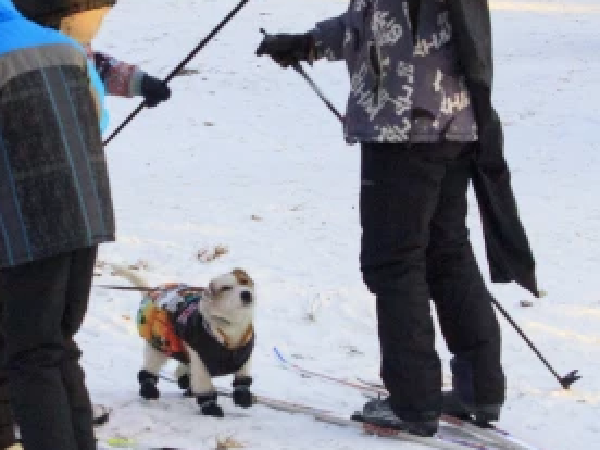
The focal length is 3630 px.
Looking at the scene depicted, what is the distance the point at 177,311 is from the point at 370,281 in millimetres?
705

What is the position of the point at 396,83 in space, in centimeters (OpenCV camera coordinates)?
(27, -40, 1019)

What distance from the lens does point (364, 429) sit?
10.8m

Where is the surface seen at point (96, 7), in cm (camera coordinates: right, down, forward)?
(-51, -54, 907)

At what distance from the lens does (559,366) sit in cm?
1204

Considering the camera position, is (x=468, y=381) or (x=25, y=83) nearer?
(x=25, y=83)

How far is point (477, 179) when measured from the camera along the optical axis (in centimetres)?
1065

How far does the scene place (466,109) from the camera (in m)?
10.3

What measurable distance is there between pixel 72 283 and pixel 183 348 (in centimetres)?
225

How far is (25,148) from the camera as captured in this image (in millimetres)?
8513

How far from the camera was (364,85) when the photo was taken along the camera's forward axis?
1035cm

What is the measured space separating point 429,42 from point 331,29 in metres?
0.60

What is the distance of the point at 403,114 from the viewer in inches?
401

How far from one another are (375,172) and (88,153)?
6.29 feet

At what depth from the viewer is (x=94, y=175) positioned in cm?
864

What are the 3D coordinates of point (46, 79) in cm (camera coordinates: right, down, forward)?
(-59, -34, 852)

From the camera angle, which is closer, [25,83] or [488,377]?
[25,83]

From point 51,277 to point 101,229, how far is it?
16 centimetres

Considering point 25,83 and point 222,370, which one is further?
point 222,370

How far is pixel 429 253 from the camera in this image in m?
10.8

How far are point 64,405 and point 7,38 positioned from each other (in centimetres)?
91
